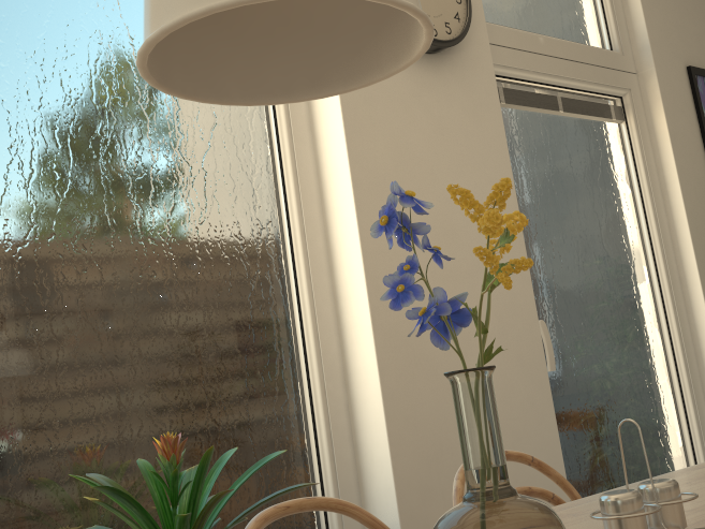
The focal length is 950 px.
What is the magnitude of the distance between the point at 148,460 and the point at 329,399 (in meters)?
0.52

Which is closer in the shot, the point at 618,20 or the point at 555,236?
the point at 555,236

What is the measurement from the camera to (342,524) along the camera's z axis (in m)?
2.48

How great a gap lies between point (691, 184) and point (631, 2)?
77 cm

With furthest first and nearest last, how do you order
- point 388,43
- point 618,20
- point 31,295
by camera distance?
point 618,20, point 31,295, point 388,43

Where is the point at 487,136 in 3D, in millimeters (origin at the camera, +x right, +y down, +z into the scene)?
(422, -398, 2937)

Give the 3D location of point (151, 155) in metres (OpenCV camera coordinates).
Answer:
(-0.50, -0.27, 2.37)

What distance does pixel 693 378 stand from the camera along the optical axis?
354 cm

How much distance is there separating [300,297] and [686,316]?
174 centimetres

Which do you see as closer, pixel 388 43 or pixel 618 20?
pixel 388 43

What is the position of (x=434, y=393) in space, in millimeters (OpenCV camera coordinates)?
(220, 344, 2575)

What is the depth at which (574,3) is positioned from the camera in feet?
11.9

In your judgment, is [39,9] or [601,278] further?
[601,278]

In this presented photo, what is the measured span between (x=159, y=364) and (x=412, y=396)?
2.20 ft

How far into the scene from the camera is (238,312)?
2445mm

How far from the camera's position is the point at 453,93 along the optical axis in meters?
2.88

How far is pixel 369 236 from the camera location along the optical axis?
2541 mm

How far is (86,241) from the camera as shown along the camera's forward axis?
2219mm

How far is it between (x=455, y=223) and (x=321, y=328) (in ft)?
1.72

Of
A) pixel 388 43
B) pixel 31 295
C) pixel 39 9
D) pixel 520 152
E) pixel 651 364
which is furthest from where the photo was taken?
pixel 651 364

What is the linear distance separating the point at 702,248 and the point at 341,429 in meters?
1.81

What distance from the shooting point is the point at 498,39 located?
3.21m

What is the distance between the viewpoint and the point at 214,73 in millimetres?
814
